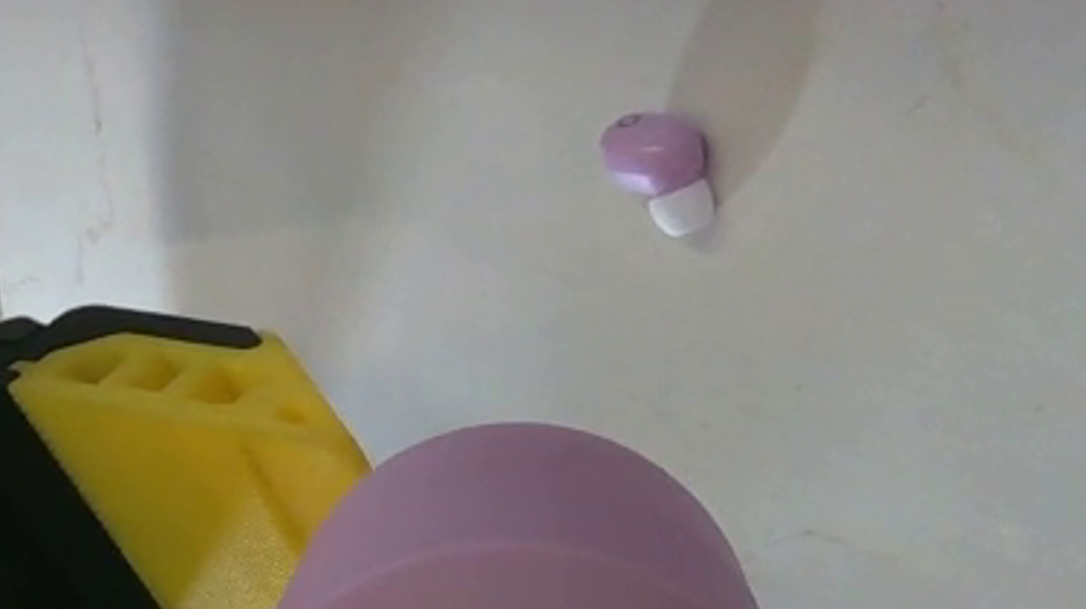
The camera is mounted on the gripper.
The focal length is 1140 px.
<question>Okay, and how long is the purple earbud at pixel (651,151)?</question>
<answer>2.5 centimetres end to end.</answer>
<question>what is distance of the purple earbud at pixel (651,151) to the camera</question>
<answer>The purple earbud at pixel (651,151) sits about 21.3 centimetres away.</answer>
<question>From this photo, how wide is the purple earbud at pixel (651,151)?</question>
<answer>About 1.6 centimetres, judging by the image.</answer>
